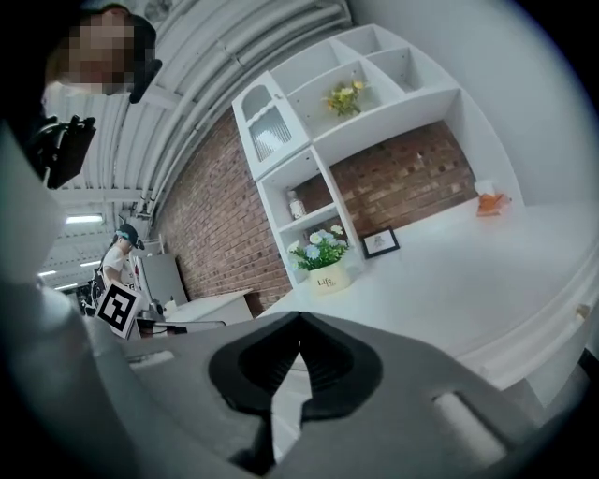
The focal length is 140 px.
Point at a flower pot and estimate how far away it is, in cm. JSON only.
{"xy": [328, 280], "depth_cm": 38.0}
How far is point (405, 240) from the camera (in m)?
0.561
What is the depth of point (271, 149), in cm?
54.7
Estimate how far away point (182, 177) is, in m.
1.546
